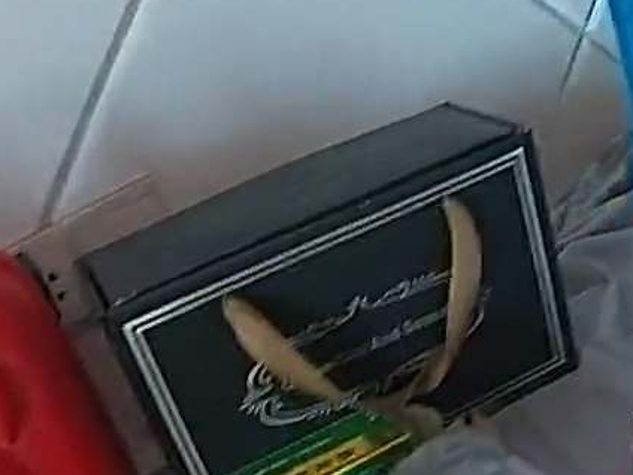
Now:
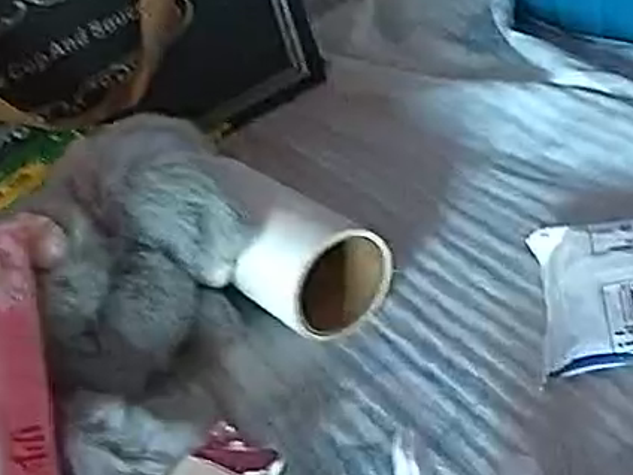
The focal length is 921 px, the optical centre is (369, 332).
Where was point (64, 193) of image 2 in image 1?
out of view
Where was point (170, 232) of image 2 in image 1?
out of view
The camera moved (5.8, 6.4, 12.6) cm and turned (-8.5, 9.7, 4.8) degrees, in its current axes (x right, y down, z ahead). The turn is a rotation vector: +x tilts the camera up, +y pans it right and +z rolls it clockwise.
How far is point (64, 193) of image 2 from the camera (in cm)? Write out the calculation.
Same point in image 1: out of view, so can't triangulate
Depth: about 29.4 cm
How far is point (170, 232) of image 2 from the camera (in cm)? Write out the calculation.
Same point in image 1: out of view, so can't triangulate
Depth: about 30.8 cm
